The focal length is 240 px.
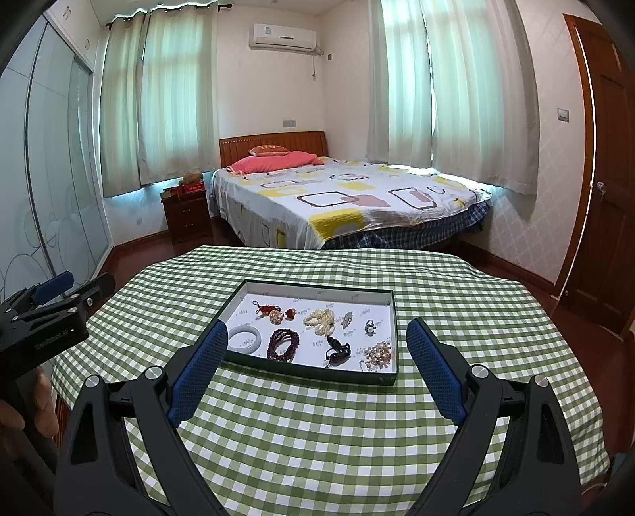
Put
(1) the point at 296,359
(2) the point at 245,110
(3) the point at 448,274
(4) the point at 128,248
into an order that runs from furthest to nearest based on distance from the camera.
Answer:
(2) the point at 245,110 → (4) the point at 128,248 → (3) the point at 448,274 → (1) the point at 296,359

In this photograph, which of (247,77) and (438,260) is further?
(247,77)

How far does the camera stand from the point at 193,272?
64.9cm

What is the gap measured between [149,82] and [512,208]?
3352 mm

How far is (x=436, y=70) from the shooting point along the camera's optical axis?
1.327 metres

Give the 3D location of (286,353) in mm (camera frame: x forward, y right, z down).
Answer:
(384, -52, 162)

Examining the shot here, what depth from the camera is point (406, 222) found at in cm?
102.6

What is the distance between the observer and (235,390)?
0.319 metres

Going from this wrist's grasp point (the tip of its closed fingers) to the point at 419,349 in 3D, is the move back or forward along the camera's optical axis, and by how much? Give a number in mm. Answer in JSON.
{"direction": "back", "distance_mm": 30}

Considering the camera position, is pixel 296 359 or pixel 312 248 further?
pixel 312 248

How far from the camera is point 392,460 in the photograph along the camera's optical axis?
210 millimetres

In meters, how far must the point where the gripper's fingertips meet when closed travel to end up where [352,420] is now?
0.238

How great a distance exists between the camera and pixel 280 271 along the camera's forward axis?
2.089ft

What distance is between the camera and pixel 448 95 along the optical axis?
1347mm

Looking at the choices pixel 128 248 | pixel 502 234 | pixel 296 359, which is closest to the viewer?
pixel 296 359

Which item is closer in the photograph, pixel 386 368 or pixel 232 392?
pixel 232 392

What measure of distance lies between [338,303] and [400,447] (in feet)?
1.052

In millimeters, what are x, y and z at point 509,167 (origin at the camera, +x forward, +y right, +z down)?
(1159, 1260, -582)

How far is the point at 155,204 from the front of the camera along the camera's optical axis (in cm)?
216.6

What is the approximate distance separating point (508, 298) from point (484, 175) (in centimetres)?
127.6

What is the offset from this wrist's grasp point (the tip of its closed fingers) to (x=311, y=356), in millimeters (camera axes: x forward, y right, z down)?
(252, -11, 130)

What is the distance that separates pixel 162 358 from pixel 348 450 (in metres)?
0.355

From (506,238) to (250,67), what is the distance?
3.083m

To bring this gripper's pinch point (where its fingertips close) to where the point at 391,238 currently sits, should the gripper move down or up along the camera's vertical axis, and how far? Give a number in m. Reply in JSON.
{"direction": "up", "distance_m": 0.109}

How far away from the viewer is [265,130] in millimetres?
2566

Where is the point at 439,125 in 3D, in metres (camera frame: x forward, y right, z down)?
(1.512, 0.935, -0.998)

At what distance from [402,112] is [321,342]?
205.7 centimetres
